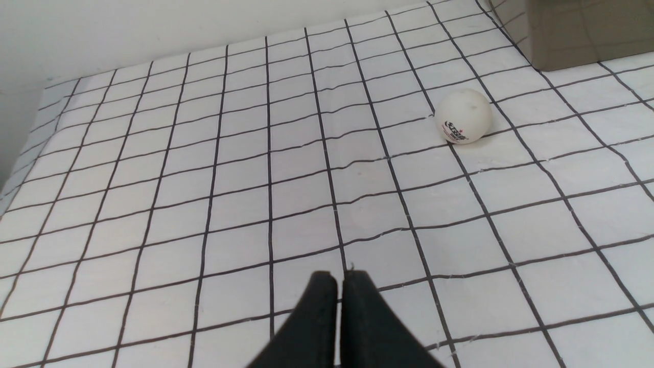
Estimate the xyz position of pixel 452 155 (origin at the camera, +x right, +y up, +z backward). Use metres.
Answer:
(0.090, 0.025, -0.337)

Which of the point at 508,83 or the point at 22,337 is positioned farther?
the point at 508,83

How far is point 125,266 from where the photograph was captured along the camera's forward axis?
31.5 centimetres

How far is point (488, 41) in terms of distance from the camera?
441 millimetres

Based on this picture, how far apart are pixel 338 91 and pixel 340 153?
9.2 centimetres

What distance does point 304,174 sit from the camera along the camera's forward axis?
1.154 ft

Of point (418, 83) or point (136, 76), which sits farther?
point (136, 76)

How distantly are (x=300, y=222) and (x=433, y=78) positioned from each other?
19.4cm

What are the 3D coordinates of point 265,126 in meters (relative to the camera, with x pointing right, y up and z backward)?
(-0.057, 0.056, -0.411)

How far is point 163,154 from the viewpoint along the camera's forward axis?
407 mm

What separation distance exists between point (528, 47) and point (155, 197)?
0.325 meters

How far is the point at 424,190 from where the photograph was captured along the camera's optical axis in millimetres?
316

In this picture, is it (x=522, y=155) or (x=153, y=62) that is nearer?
(x=522, y=155)

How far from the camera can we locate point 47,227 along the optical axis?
360mm

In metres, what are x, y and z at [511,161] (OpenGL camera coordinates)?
(0.127, 0.020, -0.321)

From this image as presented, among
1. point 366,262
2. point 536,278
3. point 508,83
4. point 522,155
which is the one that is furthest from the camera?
point 508,83

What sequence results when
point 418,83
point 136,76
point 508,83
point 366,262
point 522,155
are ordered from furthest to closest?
point 136,76
point 418,83
point 508,83
point 522,155
point 366,262

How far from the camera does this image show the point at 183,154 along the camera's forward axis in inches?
15.75

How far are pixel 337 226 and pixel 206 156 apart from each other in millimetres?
149

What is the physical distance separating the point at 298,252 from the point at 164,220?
11.4 centimetres

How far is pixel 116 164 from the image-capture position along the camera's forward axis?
408mm

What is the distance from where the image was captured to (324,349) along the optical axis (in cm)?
7.9

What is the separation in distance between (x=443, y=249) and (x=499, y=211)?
0.046m
